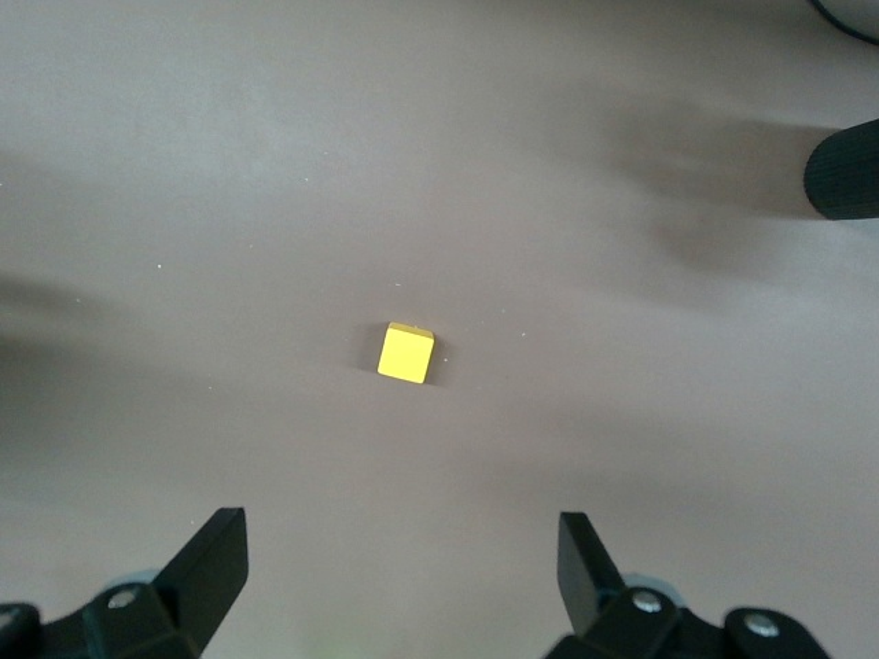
gripper lateral delta to the yellow block near (407, 349): left: 23mm
fingertips to the yellow block near (407, 349) along approach axis: 392mm
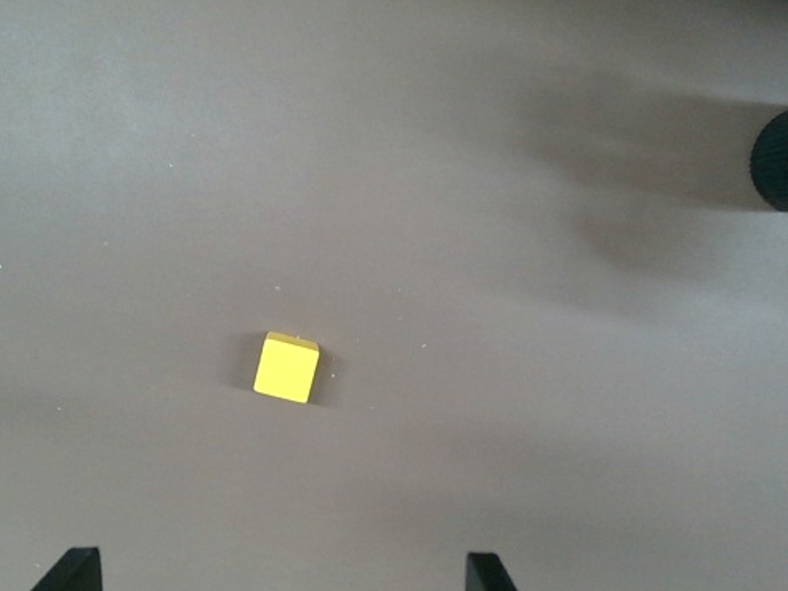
gripper lateral delta to the yellow block near (289, 359): left: 23mm
fingertips to the yellow block near (289, 359) along approach axis: 393mm
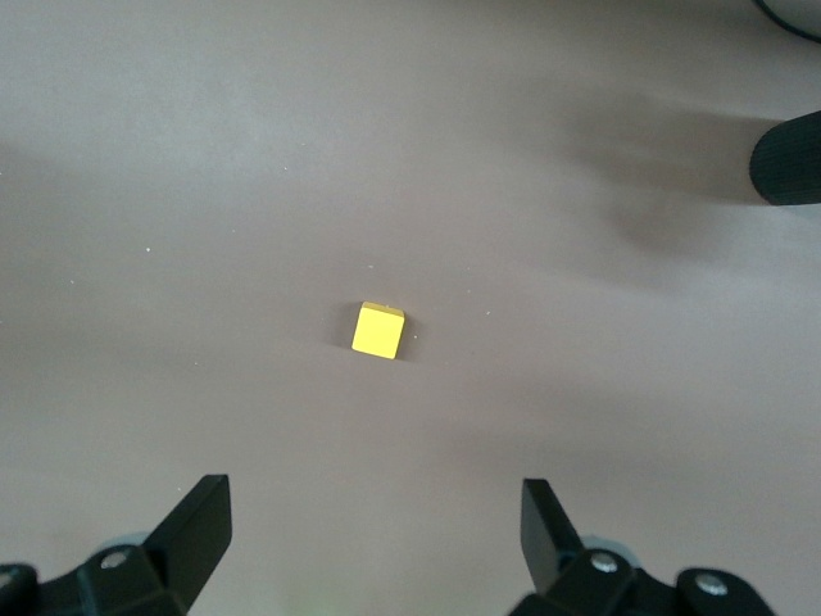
gripper lateral delta to the yellow block near (380, 324): left: 23mm
fingertips to the yellow block near (380, 324) along approach axis: 392mm
